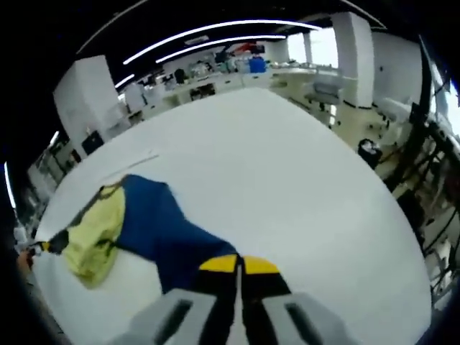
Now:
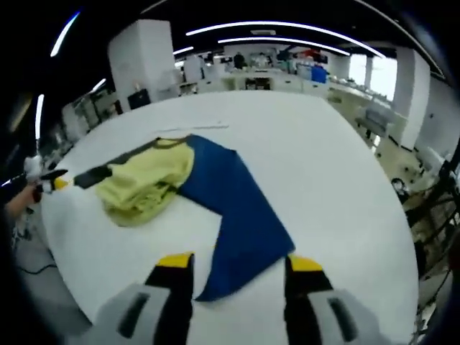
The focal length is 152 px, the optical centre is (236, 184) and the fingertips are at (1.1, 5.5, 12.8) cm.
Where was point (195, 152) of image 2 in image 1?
[127, 196]
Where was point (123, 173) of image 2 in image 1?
[74, 238]
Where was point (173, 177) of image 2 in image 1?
[109, 232]
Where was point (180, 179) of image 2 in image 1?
[116, 231]
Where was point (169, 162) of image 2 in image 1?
[108, 215]
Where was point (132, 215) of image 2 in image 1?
[91, 277]
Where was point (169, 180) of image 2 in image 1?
[107, 235]
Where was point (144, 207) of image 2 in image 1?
[94, 269]
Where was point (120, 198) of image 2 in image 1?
[76, 264]
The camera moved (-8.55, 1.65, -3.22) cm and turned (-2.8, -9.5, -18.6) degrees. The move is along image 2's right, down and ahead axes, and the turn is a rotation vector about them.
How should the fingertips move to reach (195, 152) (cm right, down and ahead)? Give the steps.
Same point in image 1: (127, 196)
Lens distortion: too large to triangulate
Depth by eye ≈ 32.6 cm
Right of the camera ≈ -9.1 cm
Down from the camera ≈ -7.3 cm
From the fingertips = (right, down, depth) − fingertips = (-9.1, -7.3, 32.6) − (1.1, 5.5, 12.8) = (-10.2, -12.8, 19.8) cm
Between the fingers? no
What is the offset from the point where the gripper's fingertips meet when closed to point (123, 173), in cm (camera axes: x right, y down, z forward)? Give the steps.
Same point in image 1: (74, 238)
Lens distortion: too large to triangulate
Depth by eye ≈ 23.7 cm
Right of the camera ≈ -22.0 cm
Down from the camera ≈ -2.1 cm
From the fingertips = (right, down, depth) − fingertips = (-22.0, -2.1, 23.7) − (1.1, 5.5, 12.8) = (-23.1, -7.6, 10.9) cm
Between the fingers? no
